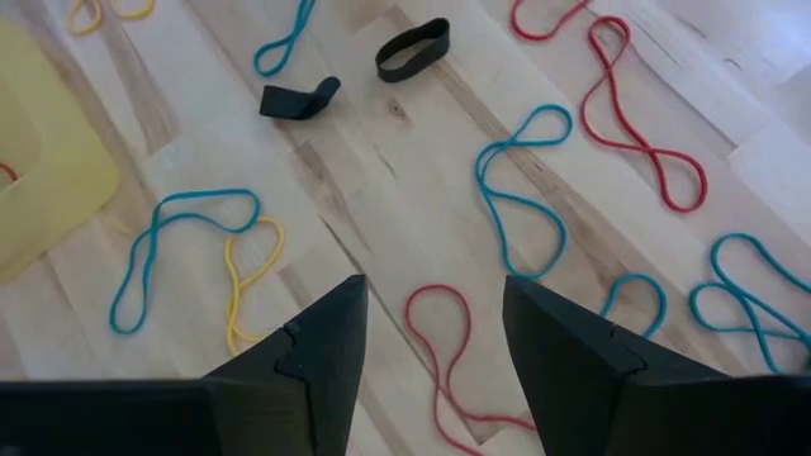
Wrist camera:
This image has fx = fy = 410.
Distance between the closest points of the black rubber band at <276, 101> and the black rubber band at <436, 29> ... 26 mm
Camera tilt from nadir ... 13 degrees
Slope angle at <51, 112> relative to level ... 3 degrees
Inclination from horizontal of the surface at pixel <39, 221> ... 83 degrees
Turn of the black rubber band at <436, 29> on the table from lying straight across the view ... 30 degrees
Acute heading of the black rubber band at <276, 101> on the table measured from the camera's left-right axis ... 0 degrees
